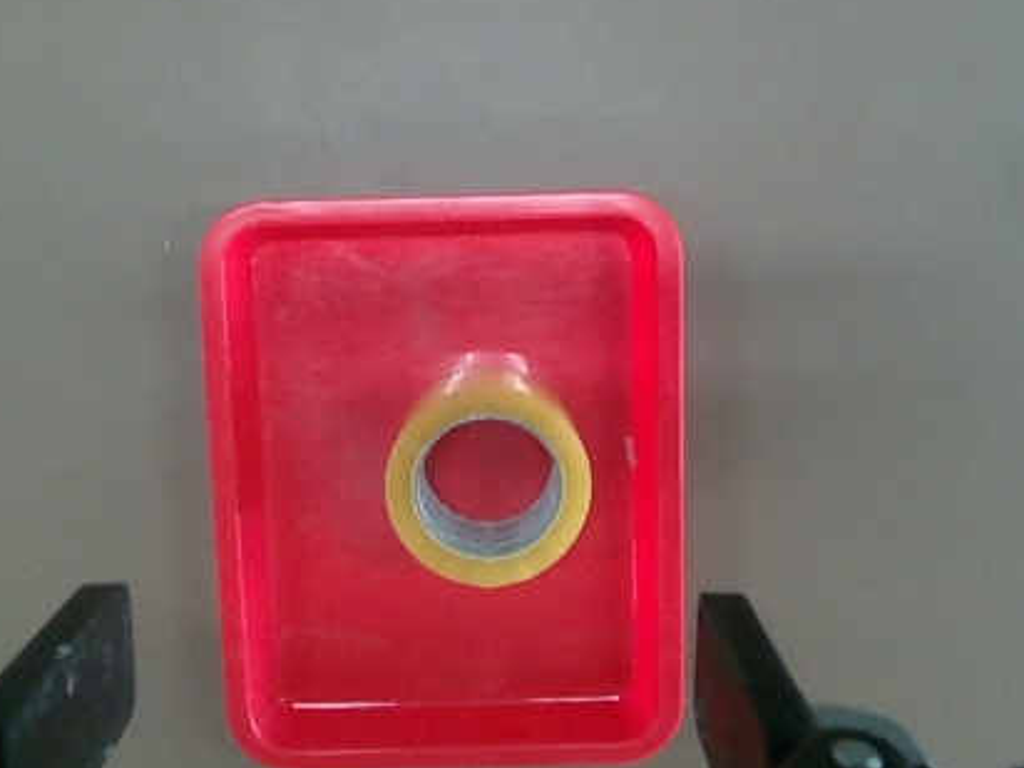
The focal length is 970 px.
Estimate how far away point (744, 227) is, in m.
0.558
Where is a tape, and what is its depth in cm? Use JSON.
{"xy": [475, 553], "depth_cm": 53.2}
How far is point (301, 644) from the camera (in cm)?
58.3
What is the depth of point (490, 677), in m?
0.585
